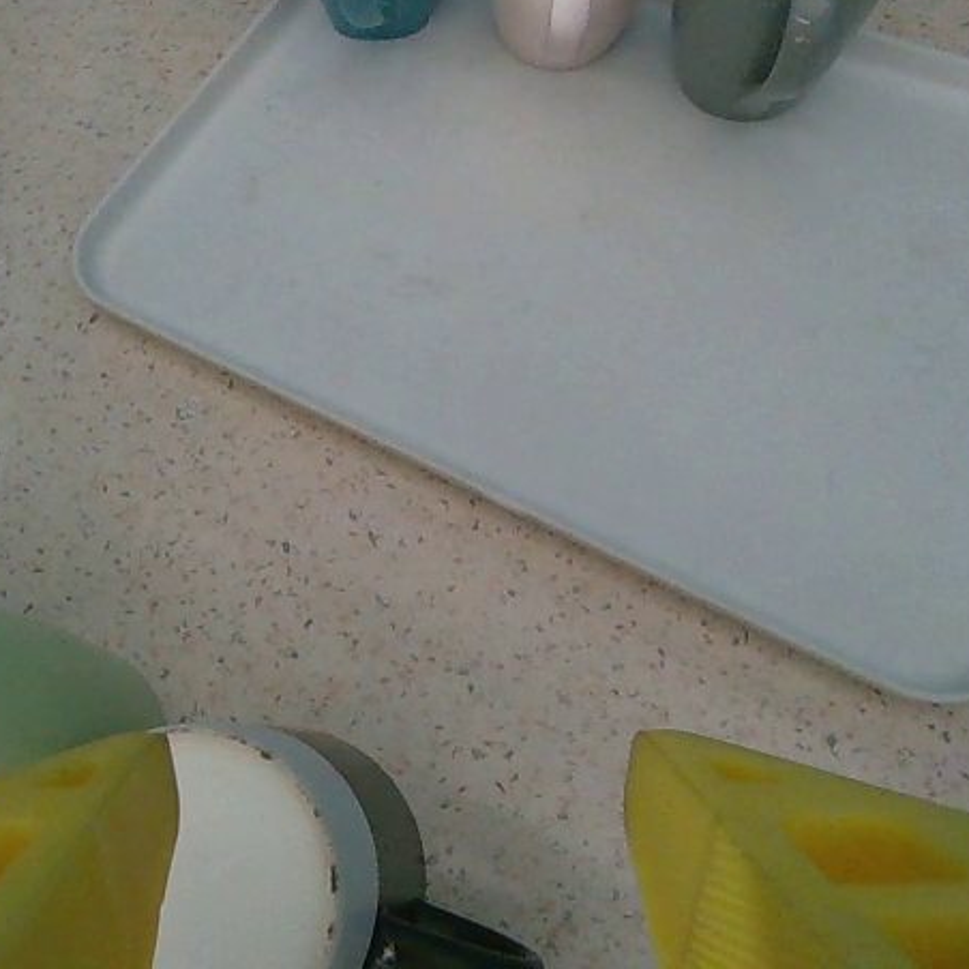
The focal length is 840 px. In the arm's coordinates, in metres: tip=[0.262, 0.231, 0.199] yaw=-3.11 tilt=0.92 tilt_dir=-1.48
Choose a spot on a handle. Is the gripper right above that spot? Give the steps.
Handle: at (419, 935)
Spot straight below the gripper: (448, 838)
Offset right in the image ≈ -0.006 m
Offset up in the image ≈ -0.024 m
Image right, in the arm's axes = (cos(yaw), sin(yaw)) = (cos(-3.11), sin(-3.11)) = (-1.000, -0.032)
Image up, in the arm's axes = (-sin(yaw), cos(yaw)) = (0.032, -1.000)
Move = offset right × image right + offset up × image up = -0.006 × (-1.000, -0.032) + (-0.024) × (0.032, -1.000) = (0.005, 0.024) m
Target = tip + move = (0.262, 0.231) + (0.005, 0.024) = (0.267, 0.255) m
Distance to move = √(0.005² + 0.024²) = 0.025 m
Lined up (within 0.02 m)? 0.025 ≥ 0.02, so no
